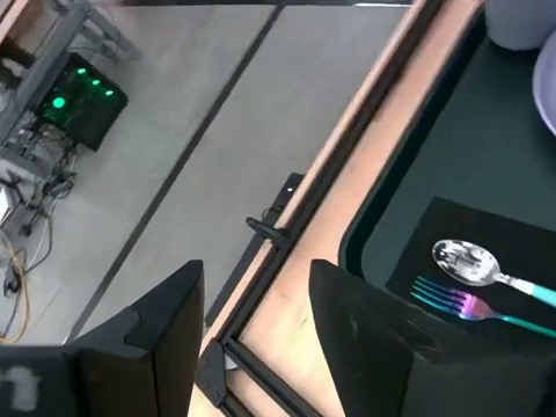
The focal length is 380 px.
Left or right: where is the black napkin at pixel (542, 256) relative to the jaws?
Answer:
Right
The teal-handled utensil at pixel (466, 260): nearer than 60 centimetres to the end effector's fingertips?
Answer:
Yep
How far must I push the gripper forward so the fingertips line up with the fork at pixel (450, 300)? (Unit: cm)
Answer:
Approx. 22.5 centimetres
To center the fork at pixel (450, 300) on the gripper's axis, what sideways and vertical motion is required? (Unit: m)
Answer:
Right 0.215 metres; down 0.156 metres
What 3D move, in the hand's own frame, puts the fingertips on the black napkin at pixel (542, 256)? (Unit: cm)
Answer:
Right 28.4 centimetres; down 10.1 centimetres; forward 21.5 centimetres
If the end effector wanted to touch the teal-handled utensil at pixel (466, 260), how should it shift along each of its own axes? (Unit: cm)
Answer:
Right 23.5 centimetres; down 12.0 centimetres; forward 24.4 centimetres
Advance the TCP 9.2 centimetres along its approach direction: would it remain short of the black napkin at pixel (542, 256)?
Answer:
Yep
